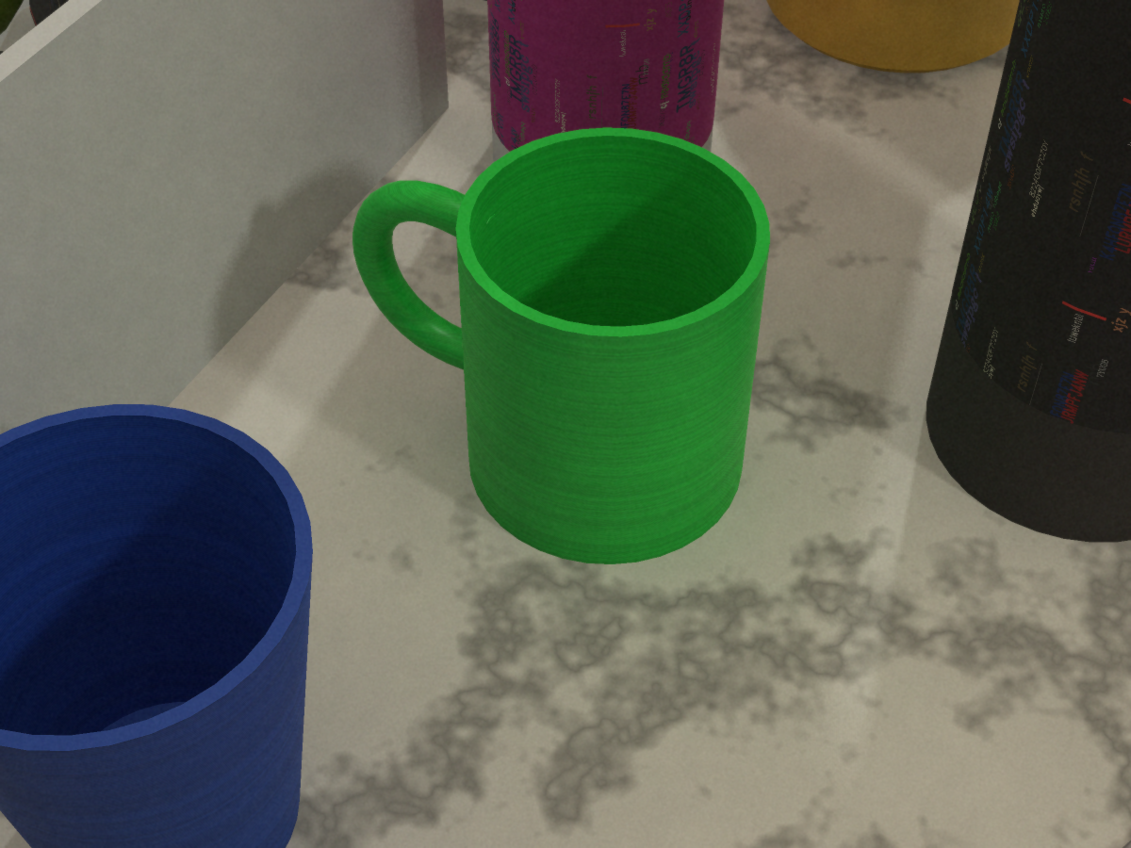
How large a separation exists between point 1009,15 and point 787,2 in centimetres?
7.0

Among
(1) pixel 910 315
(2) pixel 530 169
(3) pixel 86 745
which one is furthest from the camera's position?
(1) pixel 910 315

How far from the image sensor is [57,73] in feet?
1.210

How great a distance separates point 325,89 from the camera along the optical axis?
472 mm

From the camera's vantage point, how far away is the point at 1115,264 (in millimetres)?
364

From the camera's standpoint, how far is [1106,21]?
331 mm

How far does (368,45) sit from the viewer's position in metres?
0.484

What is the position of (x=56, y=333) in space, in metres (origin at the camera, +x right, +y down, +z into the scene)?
(-0.118, -0.021, 0.401)

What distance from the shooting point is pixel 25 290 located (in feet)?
1.266

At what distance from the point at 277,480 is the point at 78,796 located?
6.7cm

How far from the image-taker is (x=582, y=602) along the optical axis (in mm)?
414

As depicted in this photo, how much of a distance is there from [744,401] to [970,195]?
0.482 feet

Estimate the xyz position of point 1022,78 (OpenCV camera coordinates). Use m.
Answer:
(0.096, -0.072, 0.363)

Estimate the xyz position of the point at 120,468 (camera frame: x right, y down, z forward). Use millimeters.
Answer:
(-89, 9, 346)

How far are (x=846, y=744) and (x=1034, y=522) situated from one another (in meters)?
0.081

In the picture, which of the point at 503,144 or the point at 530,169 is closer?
the point at 530,169

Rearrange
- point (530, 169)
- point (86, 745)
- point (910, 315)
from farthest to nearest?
point (910, 315), point (530, 169), point (86, 745)

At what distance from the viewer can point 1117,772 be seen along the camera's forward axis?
0.384 m

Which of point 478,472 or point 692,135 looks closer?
point 478,472

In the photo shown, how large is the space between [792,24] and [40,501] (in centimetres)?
31.7

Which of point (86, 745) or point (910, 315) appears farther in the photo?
point (910, 315)

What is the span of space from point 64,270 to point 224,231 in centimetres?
6.3

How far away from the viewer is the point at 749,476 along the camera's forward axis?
0.441 metres
